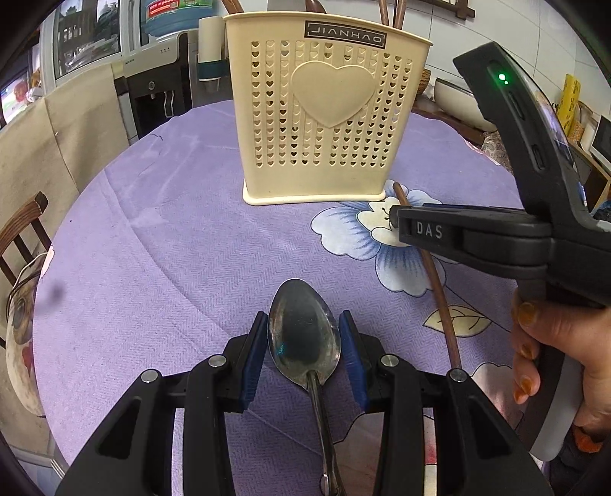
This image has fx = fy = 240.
Report the depth value at the spot at (269, 102). Use a full sentence. The depth of the spot at (269, 102) is 12.9 cm.
In terms of depth, which comes first from the camera: the spot at (370, 300) or the spot at (482, 241)? Use a full sentence. Between the spot at (370, 300) and the spot at (482, 241), the one closer to the camera is the spot at (482, 241).
Please identify which of the spot at (440, 277) and the spot at (139, 137) is nearest the camera. Use a full sentence. From the camera's viewpoint, the closer of the spot at (440, 277) and the spot at (139, 137) is the spot at (440, 277).
How far from the camera would you say the spot at (310, 207) is? Use a full sentence. Along the camera's viewing axis, the spot at (310, 207) is 19.4 cm out.
If I'm looking through this camera, how far away is the spot at (356, 244)? Use a full sentence. The distance from the camera to the spot at (356, 244) is 17.1 cm.
How far are the spot at (269, 102) and the spot at (370, 300) from each other? Use a full sentence. A straight line from the spot at (269, 102) to the spot at (370, 300) would be 14.5 cm long.
How distant is the spot at (440, 277) from the spot at (356, 244)? Use a full sentence. A straight line from the spot at (356, 244) to the spot at (440, 277) would be 7.0 cm long.
Estimate the real-world distance between the spot at (139, 137) and the spot at (310, 207). Use a full sentence. The actual distance between the spot at (139, 137) and the spot at (310, 207) is close to 94.8 cm.
